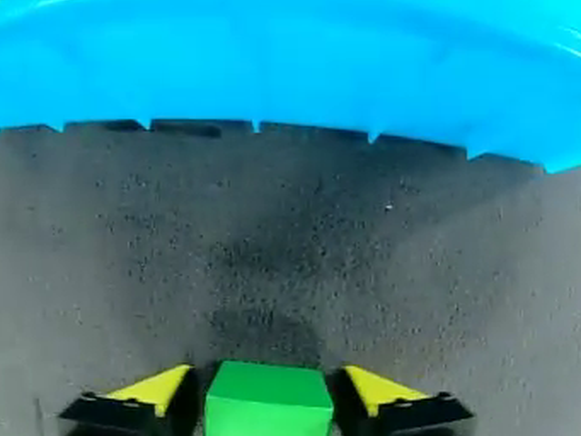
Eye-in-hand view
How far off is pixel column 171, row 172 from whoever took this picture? It's roughly 4.1 in from the lens.
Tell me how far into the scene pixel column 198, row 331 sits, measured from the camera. Its depth is about 4.0 in.
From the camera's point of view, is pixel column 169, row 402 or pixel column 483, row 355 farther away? That would be pixel column 483, row 355.
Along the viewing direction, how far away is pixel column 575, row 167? The depth is 4.3 in.
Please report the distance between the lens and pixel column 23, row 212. It's 4.0 in away.
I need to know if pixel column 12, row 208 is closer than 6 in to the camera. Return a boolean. True
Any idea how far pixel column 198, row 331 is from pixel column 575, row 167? Somewhere around 5.9 in.
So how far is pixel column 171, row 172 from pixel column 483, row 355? Roughly 4.6 in in a straight line.
